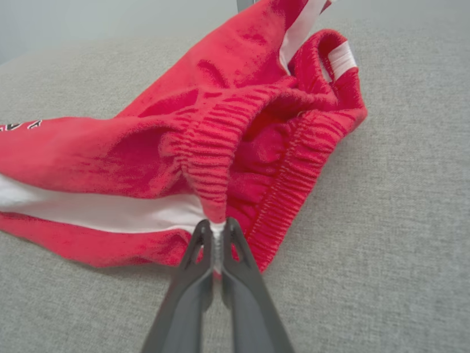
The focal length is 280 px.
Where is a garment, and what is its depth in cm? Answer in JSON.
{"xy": [99, 187], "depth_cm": 12.9}
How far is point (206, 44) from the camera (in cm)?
16.6
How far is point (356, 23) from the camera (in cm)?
28.2
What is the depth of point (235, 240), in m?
0.09
